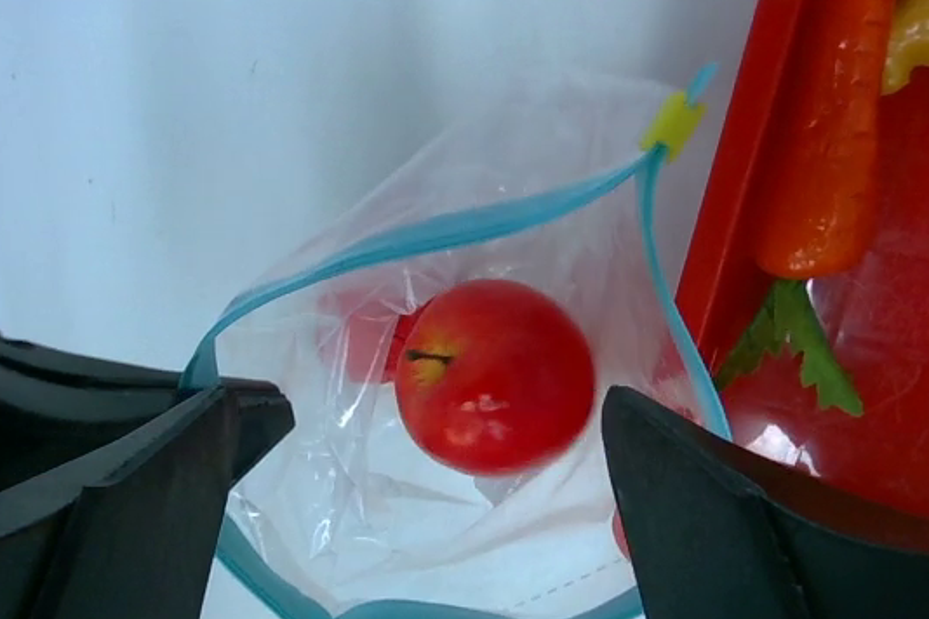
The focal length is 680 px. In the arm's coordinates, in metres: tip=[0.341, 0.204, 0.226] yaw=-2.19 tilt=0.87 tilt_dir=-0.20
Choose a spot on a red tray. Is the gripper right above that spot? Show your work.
Red tray: at (896, 315)
Spot straight below the gripper: (610, 314)
Gap right in the image ≈ 0.120 m
Gap up in the image ≈ 0.003 m
Image right, in the arm's axes = (cos(yaw), sin(yaw)) = (cos(-2.19), sin(-2.19)) = (-0.580, -0.814)
Image up, in the arm's axes = (-sin(yaw), cos(yaw)) = (0.814, -0.580)
Move = gap right · image right + gap up · image up = 0.120 · (-0.580, -0.814) + 0.003 · (0.814, -0.580) = (-0.067, -0.099) m
New position = tip + move = (0.341, 0.204) + (-0.067, -0.099) = (0.274, 0.105) m
Distance to move = √((-0.067)² + (-0.099)²) = 0.120 m
Lined up (within 0.02 m)? 0.120 ≥ 0.02, so no
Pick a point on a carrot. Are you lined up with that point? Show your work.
Carrot: at (820, 195)
Spot straight below the gripper: (610, 314)
Gap right in the image ≈ 0.086 m
Gap up in the image ≈ 0.053 m
Image right, in the arm's axes = (cos(yaw), sin(yaw)) = (cos(-2.19), sin(-2.19)) = (-0.580, -0.814)
Image up, in the arm's axes = (-sin(yaw), cos(yaw)) = (0.814, -0.580)
Move = gap right · image right + gap up · image up = 0.086 · (-0.580, -0.814) + 0.053 · (0.814, -0.580) = (-0.007, -0.101) m
New position = tip + move = (0.341, 0.204) + (-0.007, -0.101) = (0.334, 0.103) m
Distance to move = √((-0.007)² + (-0.101)²) = 0.101 m
Lined up (within 0.02 m)? 0.101 ≥ 0.02, so no
